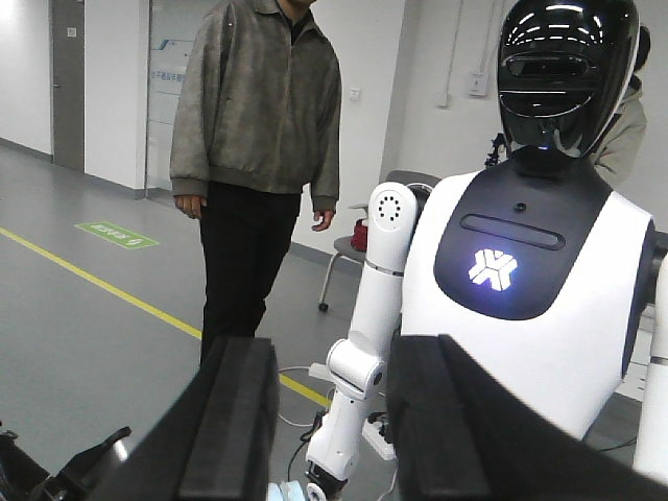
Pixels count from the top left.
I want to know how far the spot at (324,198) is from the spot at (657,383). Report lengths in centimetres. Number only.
140.6
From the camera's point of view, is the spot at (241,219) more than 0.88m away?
yes
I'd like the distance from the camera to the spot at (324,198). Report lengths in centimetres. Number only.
191.2
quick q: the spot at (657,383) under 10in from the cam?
no
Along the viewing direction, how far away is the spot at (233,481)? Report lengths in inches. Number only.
3.0
